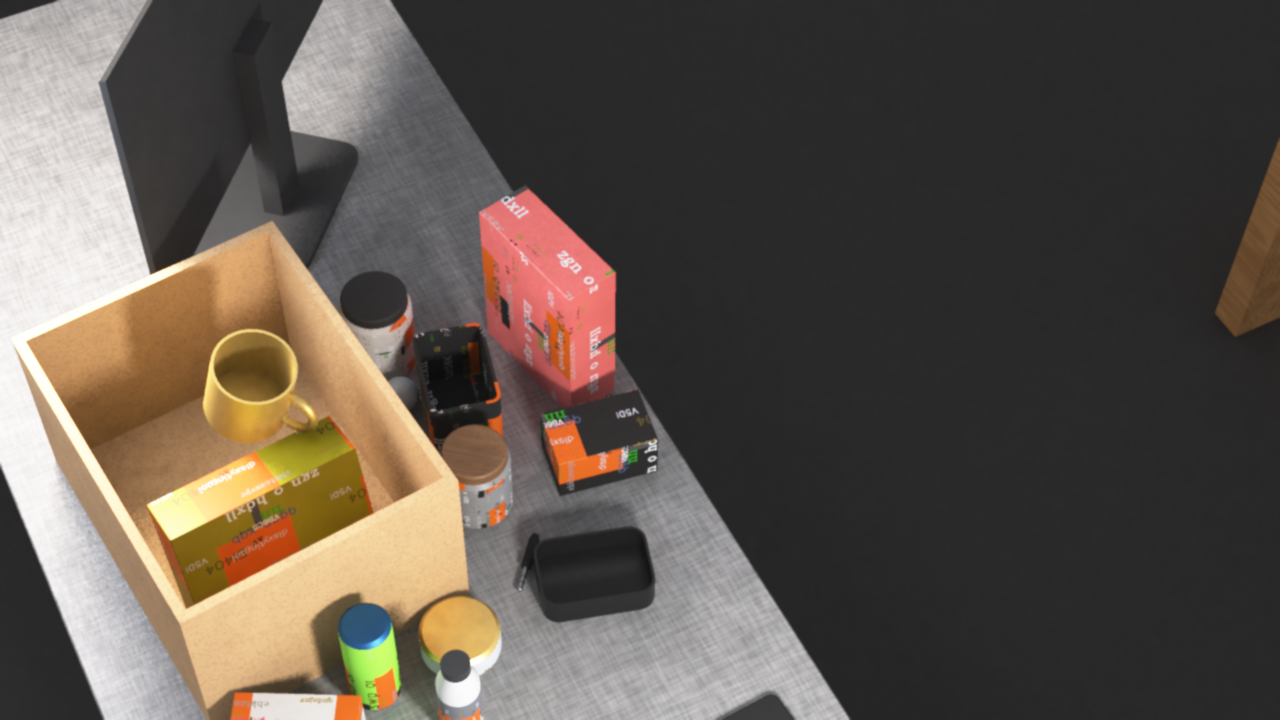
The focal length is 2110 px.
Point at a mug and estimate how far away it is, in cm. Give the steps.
Pixel: (253, 387)
Edges: (244, 330), (265, 439)
Span in pixels = √((265 - 244)² + (439 - 330)²) = 111 px
Actual span ≈ 11.5 cm
Depth = focal length × actual span / span in pixels = 2110 × 11.5 / 111 = 218.6 cm
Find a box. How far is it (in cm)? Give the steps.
Pixel: (260, 510)
Edges: (167, 556), (358, 461)
Span in pixels = √((358 - 167)² + (556 - 461)²) = 213 px
Actual span ≈ 21.4 cm
Depth = focal length × actual span / span in pixels = 2110 × 21.4 / 213 = 212.0 cm
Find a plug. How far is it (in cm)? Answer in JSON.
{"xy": [527, 560], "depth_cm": 226.9}
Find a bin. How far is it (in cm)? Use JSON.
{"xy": [456, 381], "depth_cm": 242.4}
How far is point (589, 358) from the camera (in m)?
2.34
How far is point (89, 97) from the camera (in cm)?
269.2
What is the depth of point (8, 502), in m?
3.40
